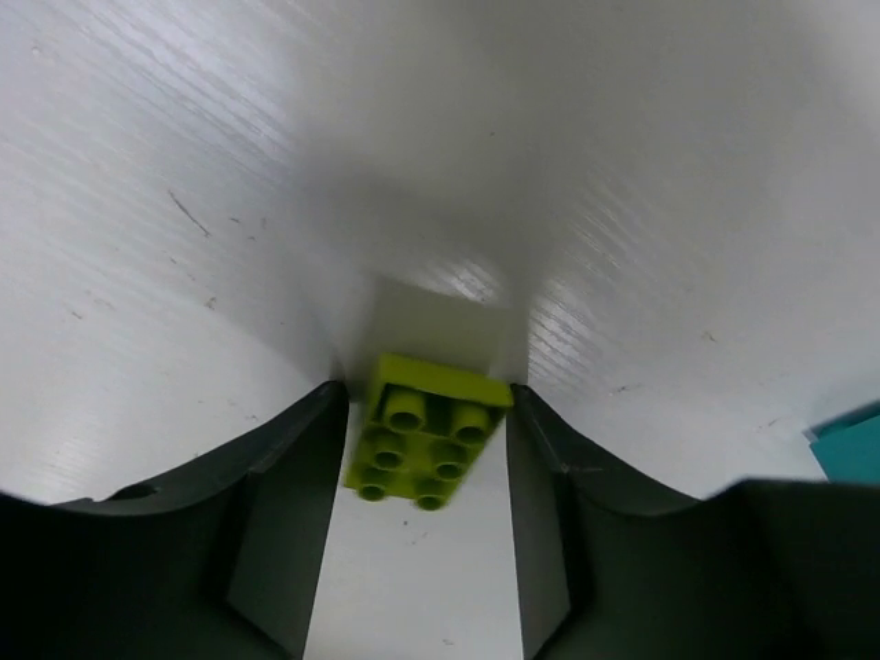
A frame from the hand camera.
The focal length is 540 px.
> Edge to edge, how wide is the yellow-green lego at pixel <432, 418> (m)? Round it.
0.03m
